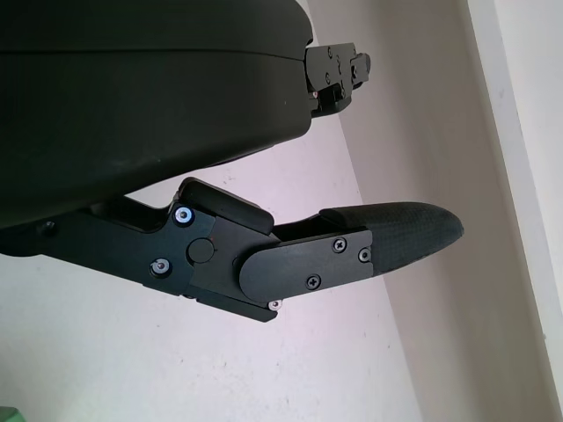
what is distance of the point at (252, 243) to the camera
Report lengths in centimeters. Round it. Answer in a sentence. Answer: From the viewpoint of this photo, the point at (252, 243) is 8cm away.
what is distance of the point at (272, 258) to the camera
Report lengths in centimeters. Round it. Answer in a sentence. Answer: From the viewpoint of this photo, the point at (272, 258) is 8cm away.
